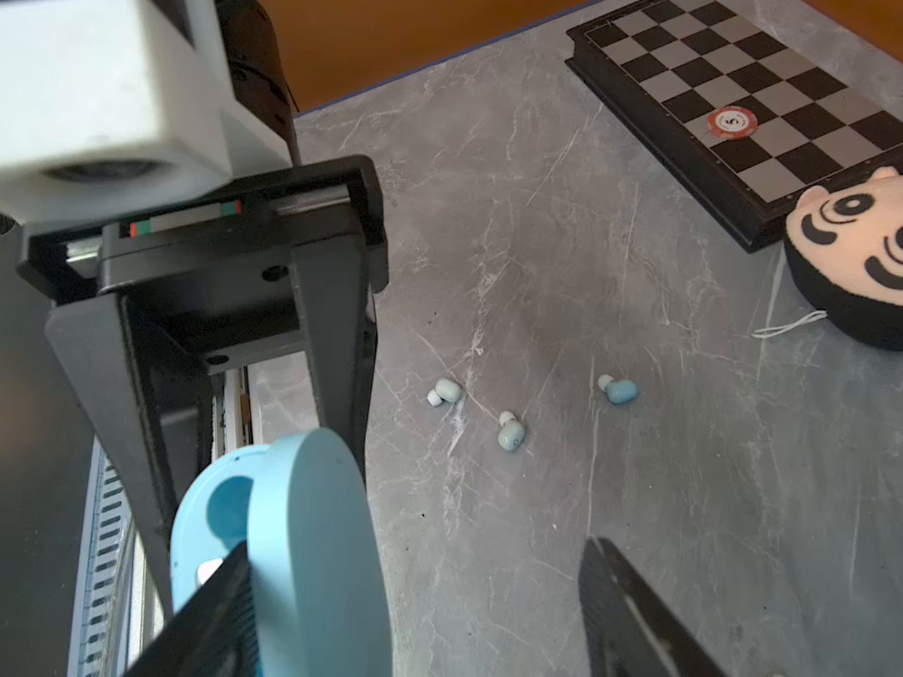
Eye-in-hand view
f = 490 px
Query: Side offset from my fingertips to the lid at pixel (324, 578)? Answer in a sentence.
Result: It comes to 1.8 centimeters left.
